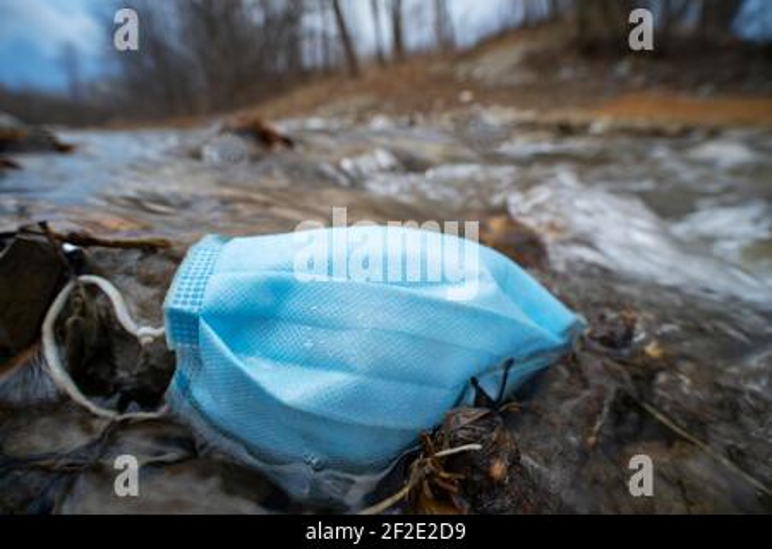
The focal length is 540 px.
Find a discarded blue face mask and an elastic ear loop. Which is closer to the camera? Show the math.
Discarded blue face mask: pixel (347, 343), depth ≈ 20.6 cm
Elastic ear loop: pixel (62, 371), depth ≈ 23.5 cm
Depths: 20.6 < 23.5
Closer: discarded blue face mask
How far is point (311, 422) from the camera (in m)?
0.203
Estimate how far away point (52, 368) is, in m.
0.234
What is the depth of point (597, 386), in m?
0.272
